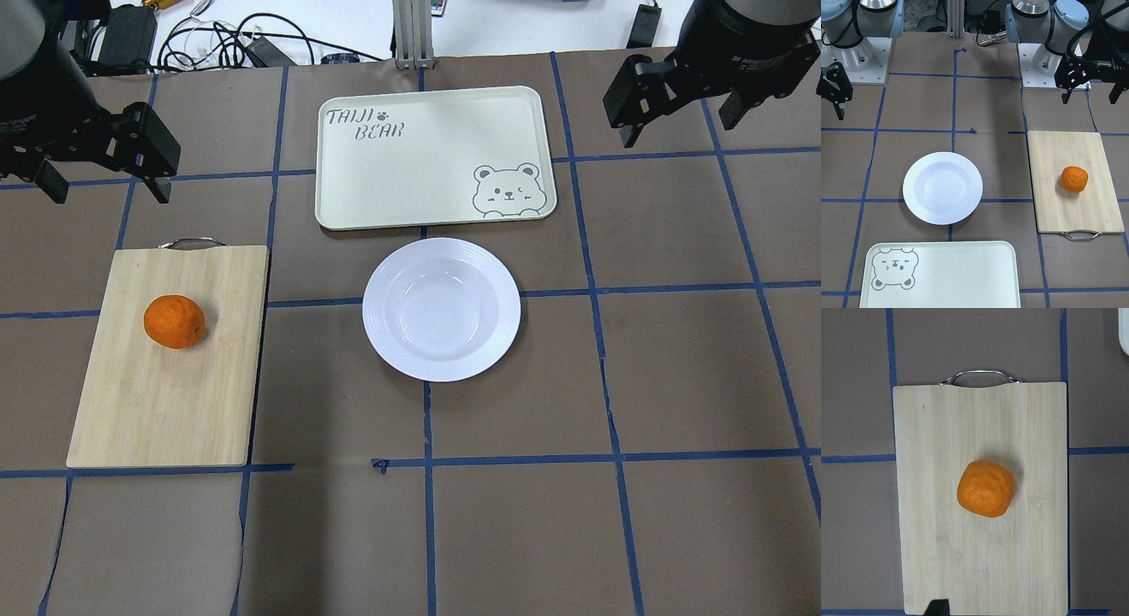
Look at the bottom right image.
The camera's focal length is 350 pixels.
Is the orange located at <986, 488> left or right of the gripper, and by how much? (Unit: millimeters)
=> left: 64 millimetres
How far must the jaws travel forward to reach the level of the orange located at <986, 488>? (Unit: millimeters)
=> 273 millimetres
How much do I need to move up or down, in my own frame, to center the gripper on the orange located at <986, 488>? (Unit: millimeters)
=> up: 18 millimetres
